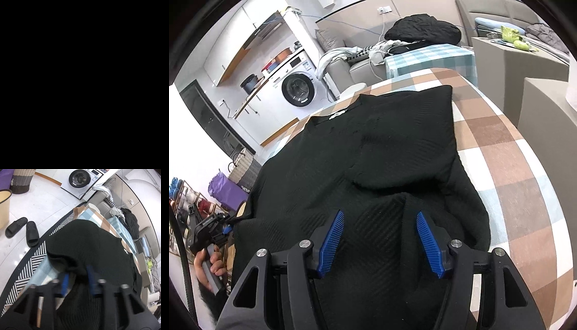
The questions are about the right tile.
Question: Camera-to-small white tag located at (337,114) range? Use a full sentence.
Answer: The camera is separated from the small white tag located at (337,114) by 394 mm.

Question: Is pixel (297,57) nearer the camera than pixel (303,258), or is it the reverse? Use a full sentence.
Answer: Measured from the camera, the closer of pixel (297,57) and pixel (303,258) is pixel (303,258).

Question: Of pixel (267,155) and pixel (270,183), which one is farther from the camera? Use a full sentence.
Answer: For pixel (270,183) versus pixel (267,155), the deeper object is pixel (267,155).

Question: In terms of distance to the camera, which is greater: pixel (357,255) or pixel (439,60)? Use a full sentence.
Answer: Seen from the camera, of pixel (357,255) and pixel (439,60) the further one is pixel (439,60).

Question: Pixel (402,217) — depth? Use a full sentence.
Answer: Seen from the camera, pixel (402,217) lies at a depth of 142 mm.

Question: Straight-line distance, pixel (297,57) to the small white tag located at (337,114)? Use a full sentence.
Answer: The Euclidean distance from pixel (297,57) to the small white tag located at (337,114) measures 1868 mm.

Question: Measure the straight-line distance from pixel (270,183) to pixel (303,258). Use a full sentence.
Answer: The 3D distance between pixel (270,183) and pixel (303,258) comes to 367 mm.

